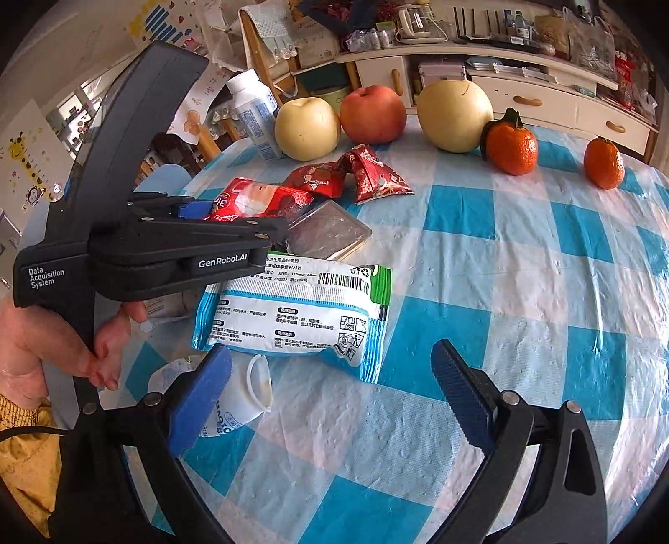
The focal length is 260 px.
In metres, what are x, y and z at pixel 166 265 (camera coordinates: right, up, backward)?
(-0.062, 0.003, -0.082)

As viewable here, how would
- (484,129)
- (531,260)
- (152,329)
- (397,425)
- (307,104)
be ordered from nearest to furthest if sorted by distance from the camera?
(397,425) → (531,260) → (484,129) → (152,329) → (307,104)

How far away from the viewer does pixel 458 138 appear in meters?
0.195

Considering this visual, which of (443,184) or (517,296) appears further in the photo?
(443,184)

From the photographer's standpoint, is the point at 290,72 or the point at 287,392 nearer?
the point at 287,392

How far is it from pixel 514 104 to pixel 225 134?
1.646 m

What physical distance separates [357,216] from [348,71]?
1.263 metres

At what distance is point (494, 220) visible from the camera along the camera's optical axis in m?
0.161

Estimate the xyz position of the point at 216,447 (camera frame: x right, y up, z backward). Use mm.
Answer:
(-75, -115, -128)

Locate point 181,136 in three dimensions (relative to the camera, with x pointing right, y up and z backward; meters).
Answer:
(-0.784, 0.719, -1.045)

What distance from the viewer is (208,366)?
0.295 ft

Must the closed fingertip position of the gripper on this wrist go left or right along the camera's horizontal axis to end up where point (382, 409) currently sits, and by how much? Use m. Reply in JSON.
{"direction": "right", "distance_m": 0.026}

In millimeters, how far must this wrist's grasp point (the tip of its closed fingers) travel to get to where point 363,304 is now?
27

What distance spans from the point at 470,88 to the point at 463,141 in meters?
0.055

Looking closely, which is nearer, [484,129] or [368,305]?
[368,305]

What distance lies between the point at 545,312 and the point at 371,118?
0.236 m

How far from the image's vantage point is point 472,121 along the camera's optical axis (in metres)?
0.174

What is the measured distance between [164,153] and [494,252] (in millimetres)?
1881

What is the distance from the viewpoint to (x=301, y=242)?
19.2 centimetres

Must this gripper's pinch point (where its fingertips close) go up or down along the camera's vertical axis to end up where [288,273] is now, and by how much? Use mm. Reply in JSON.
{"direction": "up", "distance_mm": 36}

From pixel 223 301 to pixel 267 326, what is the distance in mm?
30

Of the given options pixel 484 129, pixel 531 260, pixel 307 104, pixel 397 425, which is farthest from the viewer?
pixel 307 104

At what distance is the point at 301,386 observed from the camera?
0.461 ft

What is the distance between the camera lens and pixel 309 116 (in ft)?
0.783

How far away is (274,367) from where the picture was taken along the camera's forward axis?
15.3 cm

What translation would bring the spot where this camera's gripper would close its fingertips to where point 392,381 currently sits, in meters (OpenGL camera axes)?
(0.032, -0.021, 0.003)

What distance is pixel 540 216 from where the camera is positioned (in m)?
0.147
